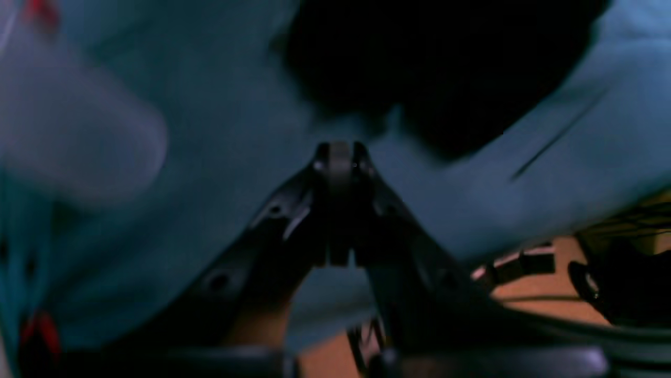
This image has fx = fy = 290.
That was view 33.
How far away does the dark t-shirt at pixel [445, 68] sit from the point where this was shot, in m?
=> roughly 0.279 m
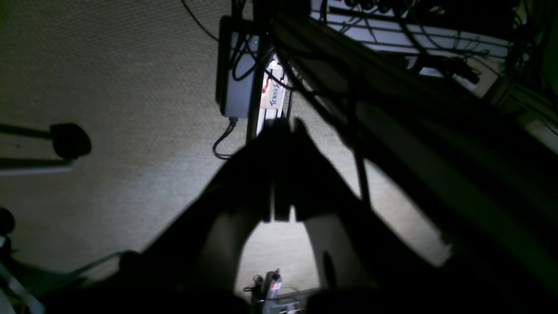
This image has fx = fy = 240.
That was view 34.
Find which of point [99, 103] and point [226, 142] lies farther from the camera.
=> point [226, 142]
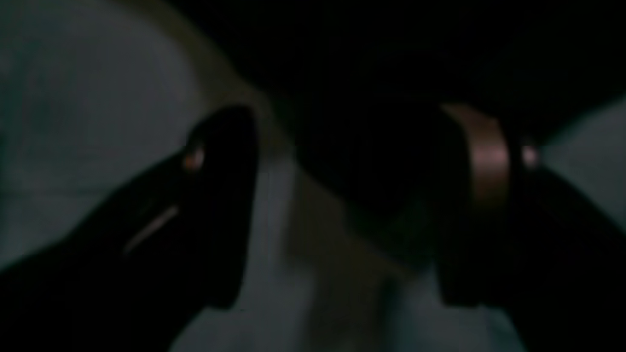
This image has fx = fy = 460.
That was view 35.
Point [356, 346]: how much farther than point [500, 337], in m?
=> roughly 0.023 m
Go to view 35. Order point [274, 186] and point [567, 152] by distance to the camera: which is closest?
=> point [567, 152]
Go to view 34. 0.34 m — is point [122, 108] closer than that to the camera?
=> no
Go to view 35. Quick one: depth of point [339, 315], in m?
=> roughly 0.176 m
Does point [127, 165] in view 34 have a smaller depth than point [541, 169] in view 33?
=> no
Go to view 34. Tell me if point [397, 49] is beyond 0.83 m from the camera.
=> no
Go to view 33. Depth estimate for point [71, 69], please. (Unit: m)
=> roughly 0.160 m
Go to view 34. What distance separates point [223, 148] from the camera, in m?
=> roughly 0.768 m
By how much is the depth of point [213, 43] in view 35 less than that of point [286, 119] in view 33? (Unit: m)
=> 0.058 m
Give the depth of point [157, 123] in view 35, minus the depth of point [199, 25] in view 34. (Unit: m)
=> -0.357 m
